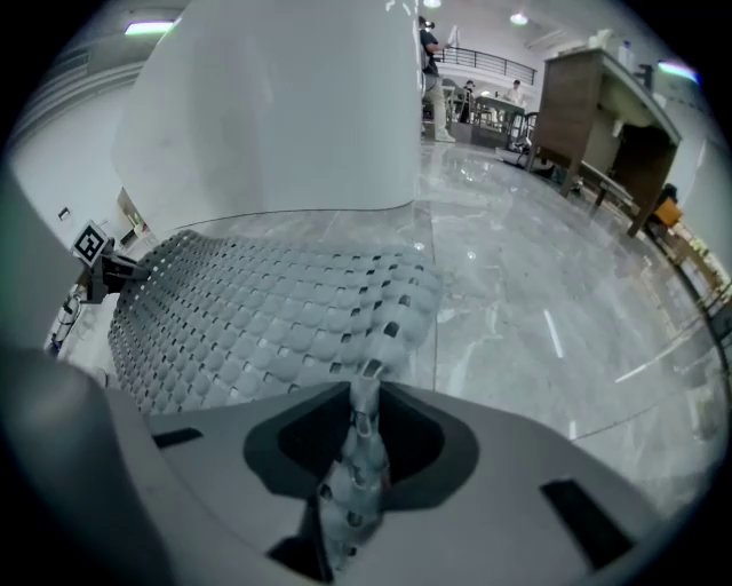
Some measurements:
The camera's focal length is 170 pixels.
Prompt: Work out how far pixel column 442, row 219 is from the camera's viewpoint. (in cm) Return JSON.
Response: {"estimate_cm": 28.2}

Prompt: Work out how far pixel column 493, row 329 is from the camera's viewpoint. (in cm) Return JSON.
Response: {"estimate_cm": 15.0}

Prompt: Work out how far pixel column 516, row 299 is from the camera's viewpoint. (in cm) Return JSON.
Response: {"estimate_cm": 16.8}

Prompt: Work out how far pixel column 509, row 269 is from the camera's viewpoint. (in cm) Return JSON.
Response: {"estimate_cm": 19.8}

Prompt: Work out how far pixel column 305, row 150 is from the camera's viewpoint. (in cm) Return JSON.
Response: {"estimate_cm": 23.8}

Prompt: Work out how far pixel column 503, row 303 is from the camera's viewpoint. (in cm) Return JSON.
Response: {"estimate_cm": 16.7}

